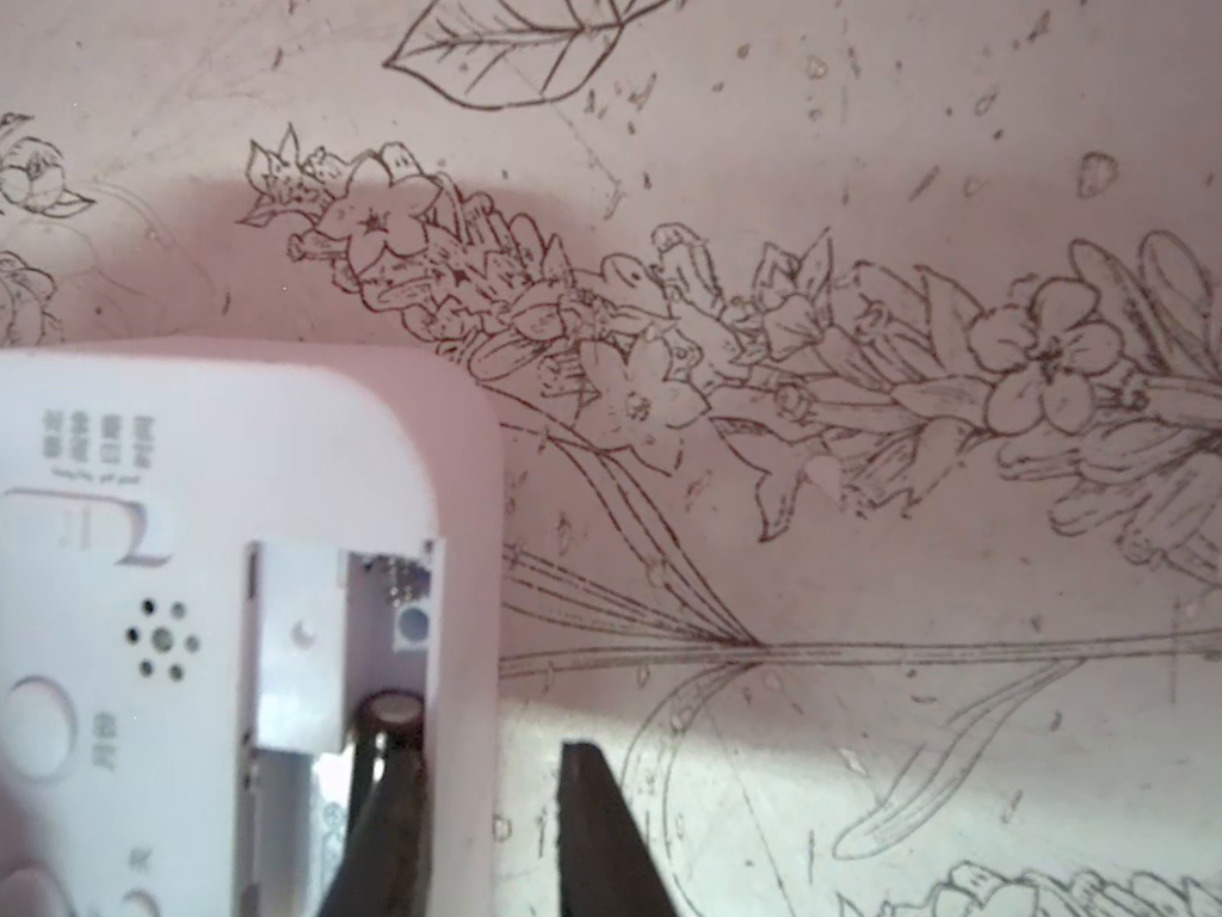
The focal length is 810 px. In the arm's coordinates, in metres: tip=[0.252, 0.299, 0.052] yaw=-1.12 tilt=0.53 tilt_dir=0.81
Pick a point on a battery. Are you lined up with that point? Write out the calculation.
Battery: pixel (394, 708)
Going straight down, the gripper lands at: (549, 666)
Gap right in the image ~ -0.013 m
Gap up in the image ~ 0.007 m (as if seen from straight overhead; perspective puts the point's pixel below the landing spot)
Image right, in the arm's axes = (cos(yaw), sin(yaw)) = (cos(-1.12), sin(-1.12)) = (0.436, -0.900)
Image up, in the arm's axes = (-sin(yaw), cos(yaw)) = (0.900, 0.436)
Move = gap right * image right + gap up * image up = -0.013 * (0.436, -0.900) + 0.007 * (0.900, 0.436) = (0.001, 0.015) m
New position = tip + move = (0.252, 0.299) + (0.001, 0.015) = (0.253, 0.314) m
Length of the move = sqrt(0.001**2 + 0.015**2) = 0.015 m
Lined up (within 0.02 m)? 0.015 < 0.02, so yes
